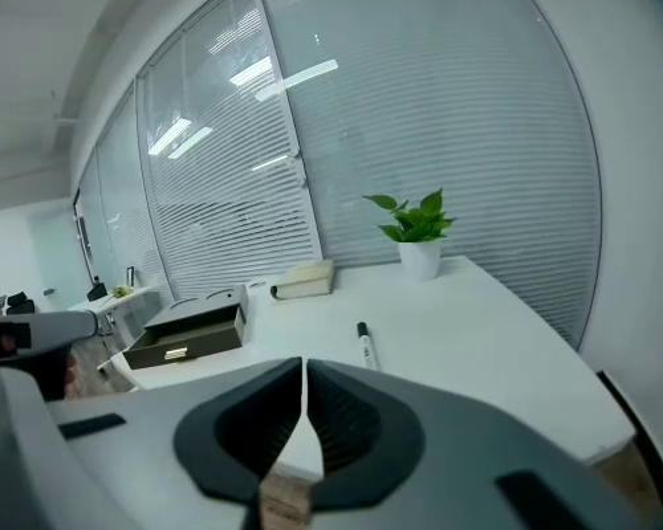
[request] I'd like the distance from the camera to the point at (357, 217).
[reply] 66.3 cm
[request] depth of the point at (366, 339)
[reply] 27.2 cm
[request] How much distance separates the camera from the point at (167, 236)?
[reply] 96.8 cm
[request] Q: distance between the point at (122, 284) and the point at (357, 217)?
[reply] 231.0 cm
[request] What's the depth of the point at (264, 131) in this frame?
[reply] 65.4 cm
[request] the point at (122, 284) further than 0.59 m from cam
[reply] yes
